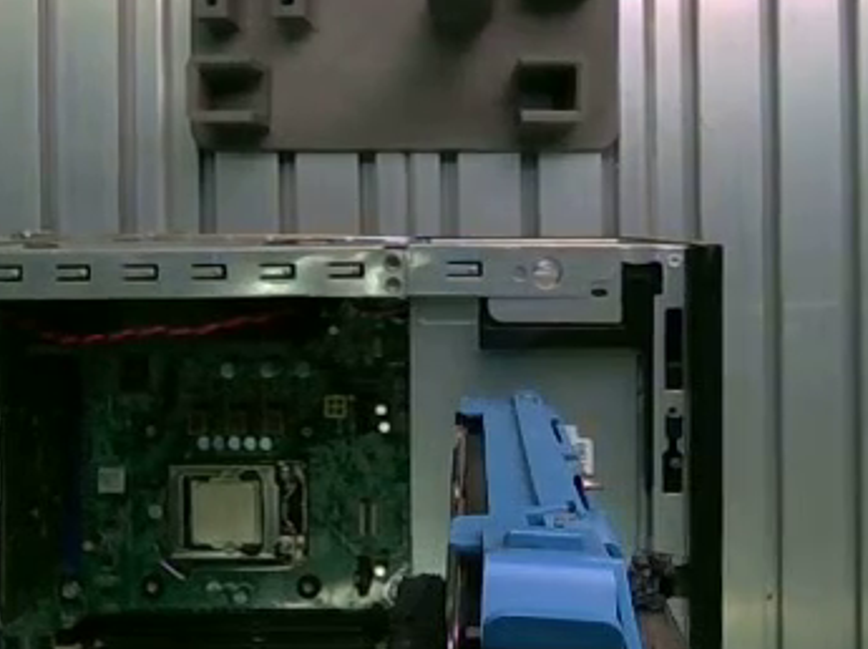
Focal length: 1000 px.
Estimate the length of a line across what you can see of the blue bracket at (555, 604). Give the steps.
Actual size ≈ 2.5 cm
Endpoints: (449, 604), (632, 604)
Size in the image = 632 - 449 = 183 px
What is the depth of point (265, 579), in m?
0.472
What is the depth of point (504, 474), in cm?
17.9
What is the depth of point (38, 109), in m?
0.488
